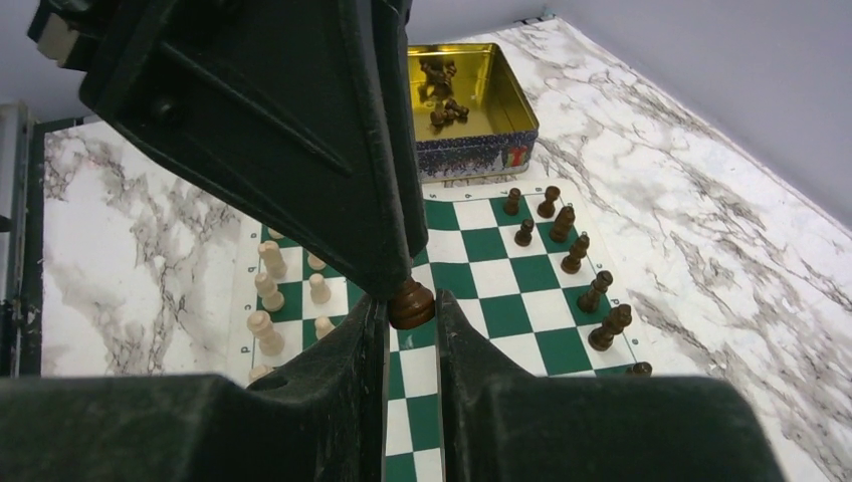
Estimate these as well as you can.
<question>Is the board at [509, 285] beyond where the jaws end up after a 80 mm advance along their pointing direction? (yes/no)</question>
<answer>yes</answer>
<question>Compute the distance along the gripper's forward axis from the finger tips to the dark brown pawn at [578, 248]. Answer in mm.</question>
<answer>~152 mm</answer>
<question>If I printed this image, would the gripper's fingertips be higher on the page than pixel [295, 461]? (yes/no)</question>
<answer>yes</answer>
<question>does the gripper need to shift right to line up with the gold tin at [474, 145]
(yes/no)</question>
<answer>yes</answer>
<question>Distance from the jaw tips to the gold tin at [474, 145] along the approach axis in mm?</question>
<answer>~261 mm</answer>
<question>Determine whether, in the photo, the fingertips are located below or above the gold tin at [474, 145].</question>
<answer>below</answer>
